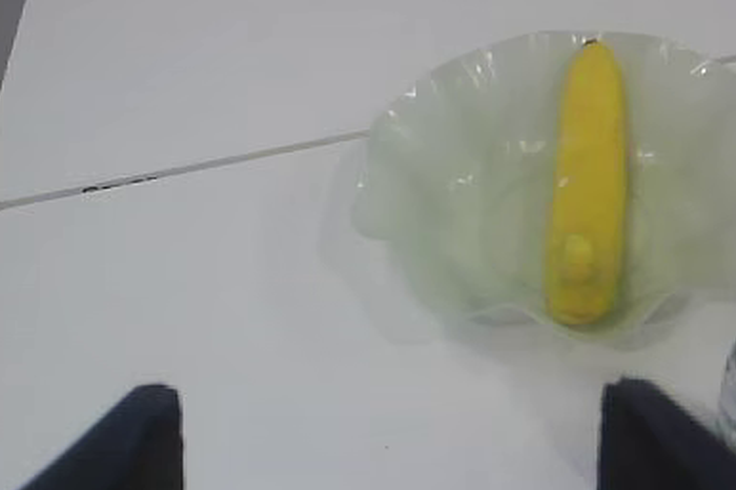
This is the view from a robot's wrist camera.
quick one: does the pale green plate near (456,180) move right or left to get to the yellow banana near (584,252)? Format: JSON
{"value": "right"}
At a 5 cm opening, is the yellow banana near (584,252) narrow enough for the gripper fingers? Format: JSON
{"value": true}
